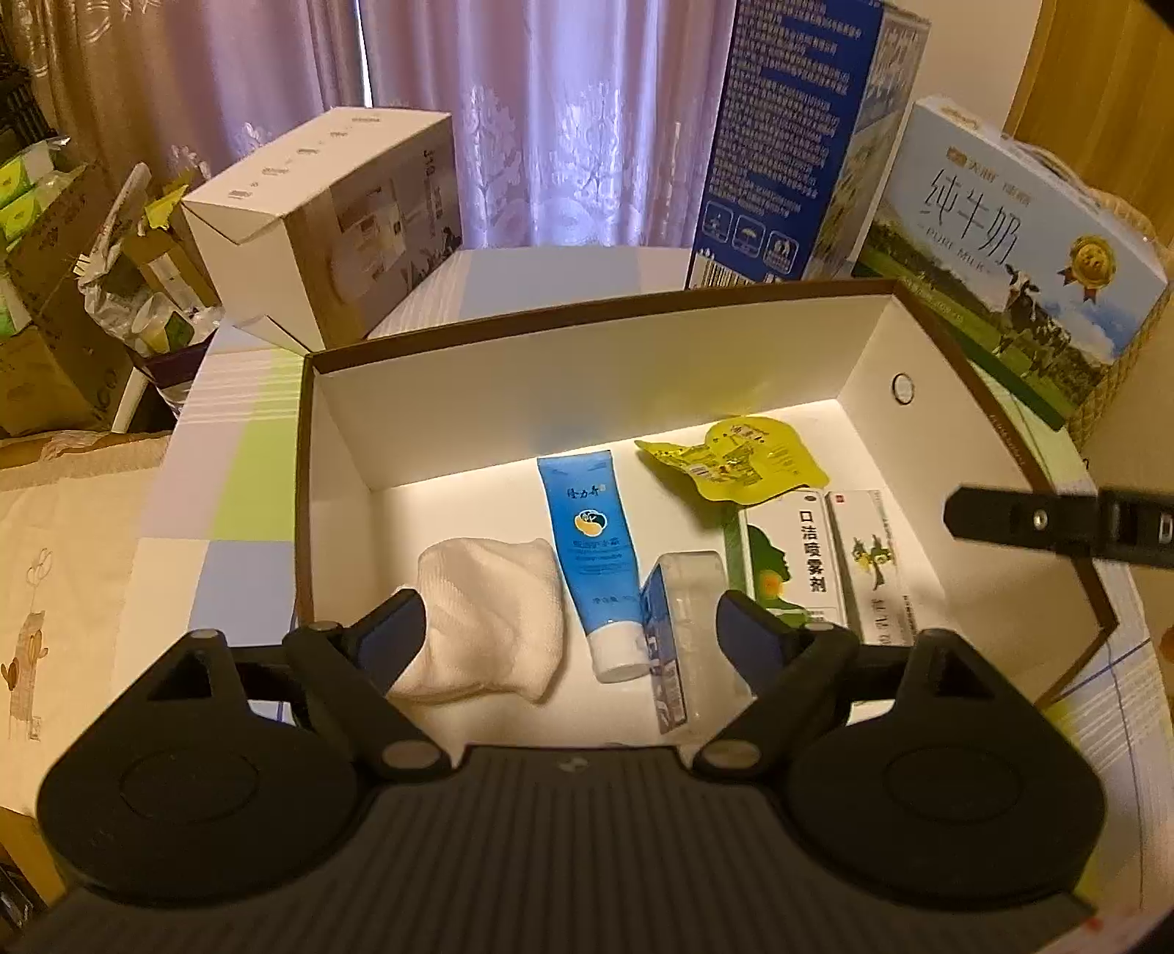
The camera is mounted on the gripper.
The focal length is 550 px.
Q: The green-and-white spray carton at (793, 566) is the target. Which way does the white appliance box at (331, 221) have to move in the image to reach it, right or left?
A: right
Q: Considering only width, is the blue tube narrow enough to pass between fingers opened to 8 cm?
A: yes
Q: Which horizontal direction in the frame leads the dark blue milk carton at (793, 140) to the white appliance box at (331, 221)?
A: left
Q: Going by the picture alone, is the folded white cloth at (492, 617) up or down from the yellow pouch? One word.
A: down
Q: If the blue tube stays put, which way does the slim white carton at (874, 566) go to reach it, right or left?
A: left
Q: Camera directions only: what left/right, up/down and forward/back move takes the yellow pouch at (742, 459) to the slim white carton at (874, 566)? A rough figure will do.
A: 8 cm right, 6 cm down, 3 cm back
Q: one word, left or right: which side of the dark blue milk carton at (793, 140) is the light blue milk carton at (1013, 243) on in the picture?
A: right
